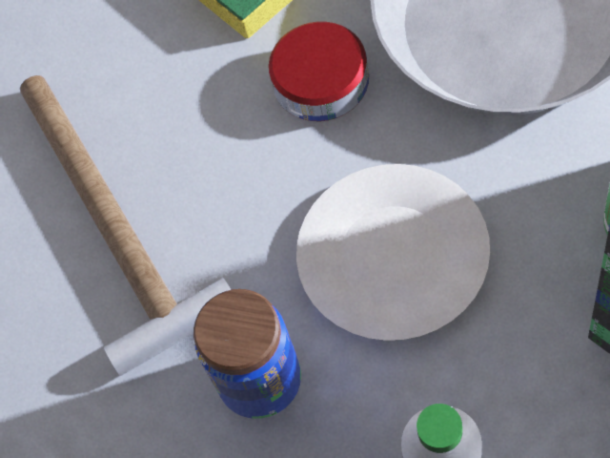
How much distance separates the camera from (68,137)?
3.676 ft

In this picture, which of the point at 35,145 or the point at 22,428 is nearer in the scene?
the point at 22,428

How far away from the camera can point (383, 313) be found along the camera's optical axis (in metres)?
1.030

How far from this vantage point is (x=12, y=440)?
1032mm

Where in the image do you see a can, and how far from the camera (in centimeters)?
[318,71], 110.6 centimeters

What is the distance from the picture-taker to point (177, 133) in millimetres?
1138

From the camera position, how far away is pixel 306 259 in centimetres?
105.5

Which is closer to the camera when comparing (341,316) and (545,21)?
(341,316)

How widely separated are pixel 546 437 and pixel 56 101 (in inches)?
20.11

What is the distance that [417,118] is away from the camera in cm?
111.4

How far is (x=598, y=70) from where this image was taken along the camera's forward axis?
110.8 centimetres

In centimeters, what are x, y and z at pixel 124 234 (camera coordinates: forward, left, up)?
(107.2, 14.9, -0.4)

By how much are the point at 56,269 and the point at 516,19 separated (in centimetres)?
45.3

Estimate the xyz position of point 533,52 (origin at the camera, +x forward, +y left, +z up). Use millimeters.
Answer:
(1124, -197, 153)

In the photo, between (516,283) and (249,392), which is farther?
(516,283)

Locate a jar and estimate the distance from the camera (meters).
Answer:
(247, 353), 0.919 meters

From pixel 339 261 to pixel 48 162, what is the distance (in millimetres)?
280

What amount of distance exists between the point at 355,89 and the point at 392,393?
0.864 ft

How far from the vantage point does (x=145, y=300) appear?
1.046 metres
